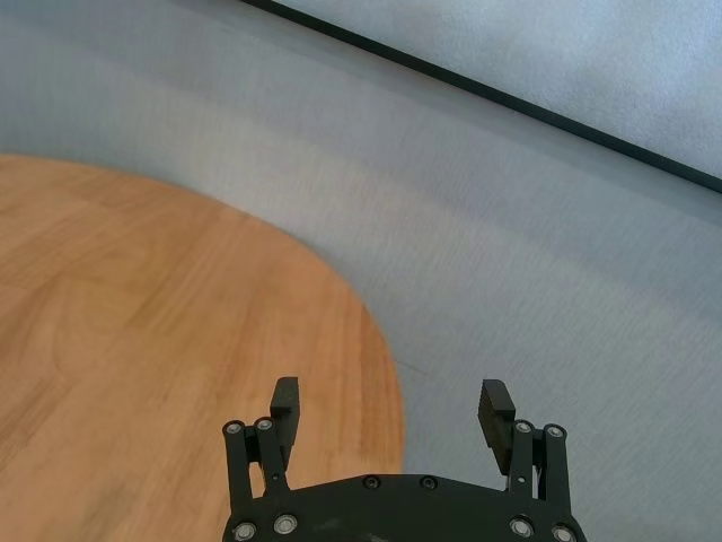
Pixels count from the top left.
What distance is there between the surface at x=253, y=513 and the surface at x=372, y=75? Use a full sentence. The surface at x=372, y=75 lies at a distance from the surface at x=253, y=513 of about 0.474 meters.
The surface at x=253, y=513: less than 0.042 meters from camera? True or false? False.
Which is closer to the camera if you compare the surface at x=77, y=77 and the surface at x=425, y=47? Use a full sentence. Between the surface at x=77, y=77 and the surface at x=425, y=47, the lens is nearest to the surface at x=425, y=47.
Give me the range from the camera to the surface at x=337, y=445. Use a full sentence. The distance between the lens and the surface at x=337, y=445 is 0.320 meters.
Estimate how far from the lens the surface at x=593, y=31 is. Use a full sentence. The distance from the camera to the surface at x=593, y=31 is 0.405 meters.
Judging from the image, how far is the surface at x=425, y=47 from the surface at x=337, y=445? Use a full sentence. Measured in 3D, the distance from the surface at x=425, y=47 to the surface at x=337, y=445 is 0.384 meters.
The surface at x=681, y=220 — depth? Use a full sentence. Looking through the camera, the surface at x=681, y=220 is about 0.461 meters away.
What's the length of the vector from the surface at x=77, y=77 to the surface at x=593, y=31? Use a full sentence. The real-world distance between the surface at x=77, y=77 and the surface at x=593, y=31 is approximately 0.620 meters.
